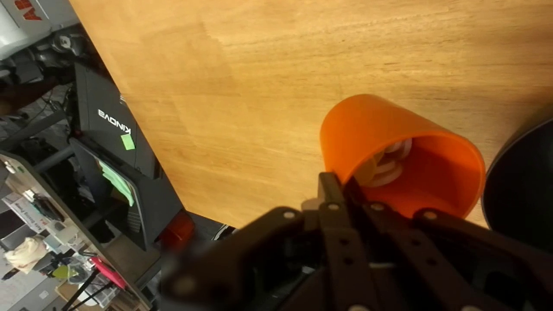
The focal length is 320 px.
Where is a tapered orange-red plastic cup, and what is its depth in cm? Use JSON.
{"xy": [367, 123], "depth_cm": 16.8}
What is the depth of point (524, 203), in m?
0.259
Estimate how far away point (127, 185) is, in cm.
190.0
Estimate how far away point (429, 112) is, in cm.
29.0
